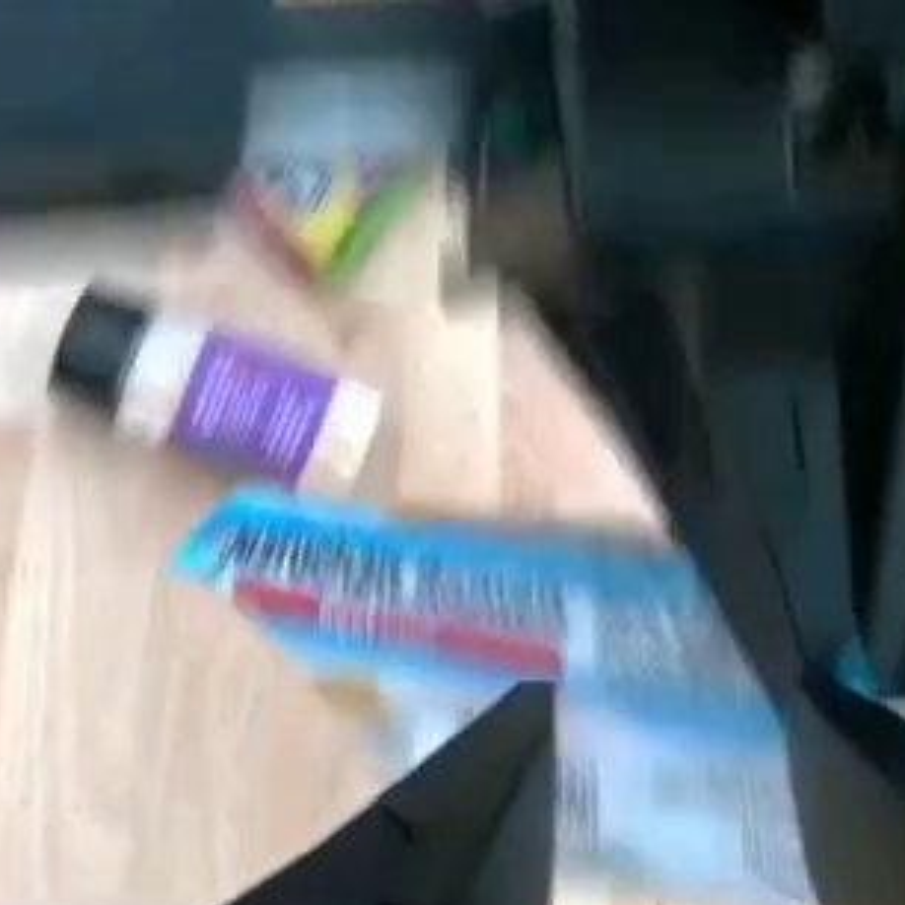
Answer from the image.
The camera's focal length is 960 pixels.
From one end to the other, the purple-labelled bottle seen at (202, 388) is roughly 0.111 metres.
